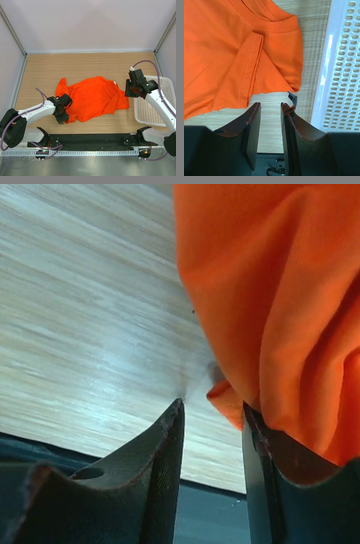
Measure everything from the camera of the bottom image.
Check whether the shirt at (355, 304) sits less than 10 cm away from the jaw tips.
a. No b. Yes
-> b.
